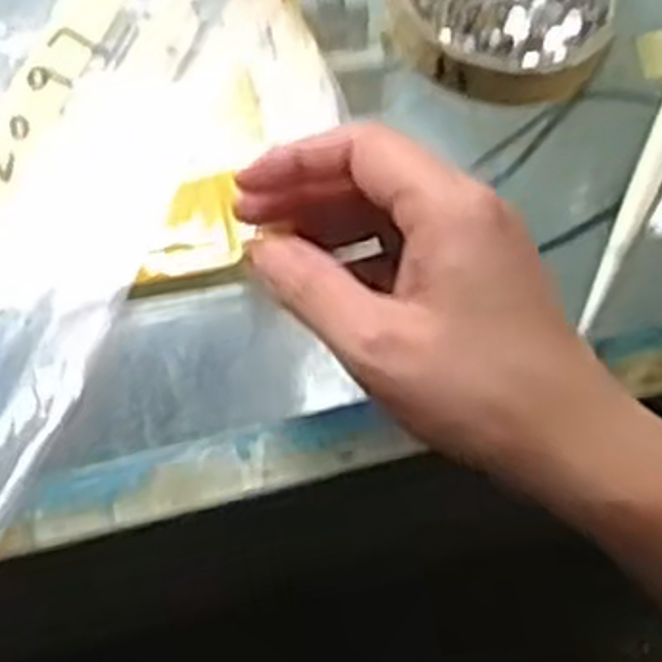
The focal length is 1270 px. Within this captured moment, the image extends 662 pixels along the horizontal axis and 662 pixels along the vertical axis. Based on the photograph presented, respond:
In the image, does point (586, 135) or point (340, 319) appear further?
point (586, 135)

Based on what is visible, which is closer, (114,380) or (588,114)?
(114,380)

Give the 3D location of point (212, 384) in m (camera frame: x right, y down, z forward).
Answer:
(-0.039, 0.018, 0.415)

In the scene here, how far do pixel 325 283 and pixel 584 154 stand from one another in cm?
32.1

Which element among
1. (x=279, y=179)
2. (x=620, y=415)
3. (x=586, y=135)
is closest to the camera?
(x=620, y=415)

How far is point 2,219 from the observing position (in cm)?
42.7

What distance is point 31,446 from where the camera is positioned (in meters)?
0.40

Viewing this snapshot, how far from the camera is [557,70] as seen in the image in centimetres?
45.6

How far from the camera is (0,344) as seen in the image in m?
0.41

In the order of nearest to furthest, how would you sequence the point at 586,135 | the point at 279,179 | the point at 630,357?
the point at 279,179 → the point at 630,357 → the point at 586,135

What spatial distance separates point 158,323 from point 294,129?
0.291 ft

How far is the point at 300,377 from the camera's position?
16.33 inches

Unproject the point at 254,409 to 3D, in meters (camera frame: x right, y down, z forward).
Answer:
(-0.025, 0.026, 0.412)

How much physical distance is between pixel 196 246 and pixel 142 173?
0.122 feet

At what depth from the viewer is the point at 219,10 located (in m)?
0.47

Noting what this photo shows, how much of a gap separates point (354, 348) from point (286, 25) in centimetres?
16.2

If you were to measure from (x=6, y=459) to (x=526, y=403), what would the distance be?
165 millimetres

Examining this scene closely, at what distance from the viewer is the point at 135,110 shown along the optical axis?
44.9cm

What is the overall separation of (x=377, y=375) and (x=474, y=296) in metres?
0.03

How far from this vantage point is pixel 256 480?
407mm

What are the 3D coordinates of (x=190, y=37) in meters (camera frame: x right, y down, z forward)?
(-0.051, -0.105, 0.462)

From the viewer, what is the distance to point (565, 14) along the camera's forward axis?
1.555ft

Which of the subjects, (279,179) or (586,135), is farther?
(586,135)
